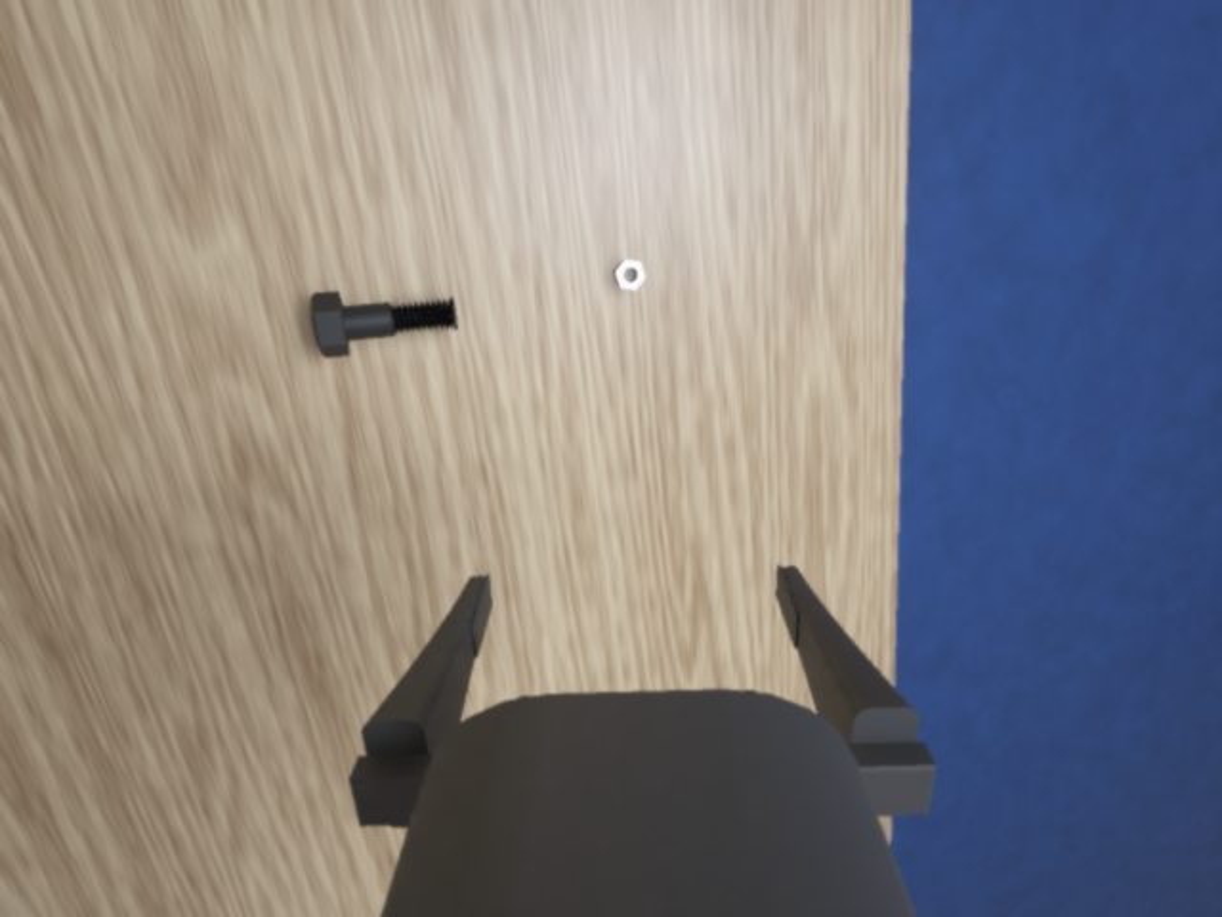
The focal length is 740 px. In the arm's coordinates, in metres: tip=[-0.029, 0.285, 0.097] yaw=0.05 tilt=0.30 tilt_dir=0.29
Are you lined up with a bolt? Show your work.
Bolt: pixel (373, 319)
Going straight down, the gripper lands at: (541, 445)
Error right in the image ~ -0.055 m
Error up in the image ~ 0.055 m
Image right, in the arm's axes = (cos(yaw), sin(yaw)) = (cos(0.05), sin(0.05)) = (0.999, 0.050)
Image up, in the arm's axes = (-sin(yaw), cos(yaw)) = (-0.050, 0.999)
Move = error right * image right + error up * image up = -0.055 * (0.999, 0.050) + 0.055 * (-0.050, 0.999) = (-0.058, 0.052) m
New position = tip + move = (-0.029, 0.285) + (-0.058, 0.052) = (-0.087, 0.337) m
Distance to move = sqrt((-0.058)**2 + 0.052**2) = 0.078 m
Lined up (within 0.02 m)? 0.078 >= 0.02, so no
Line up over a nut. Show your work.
Nut: pixel (636, 274)
Going straight down, the gripper lands at: (541, 445)
Error right in the image ~ 0.040 m
Error up in the image ~ 0.063 m
Image right, in the arm's axes = (cos(yaw), sin(yaw)) = (cos(0.05), sin(0.05)) = (0.999, 0.050)
Image up, in the arm's axes = (-sin(yaw), cos(yaw)) = (-0.050, 0.999)
Move = error right * image right + error up * image up = 0.040 * (0.999, 0.050) + 0.063 * (-0.050, 0.999) = (0.037, 0.065) m
New position = tip + move = (-0.029, 0.285) + (0.037, 0.065) = (0.008, 0.350) m
Distance to move = sqrt(0.037**2 + 0.065**2) = 0.075 m
Lined up before moving (within 0.02 m)? 0.075 >= 0.02, so no
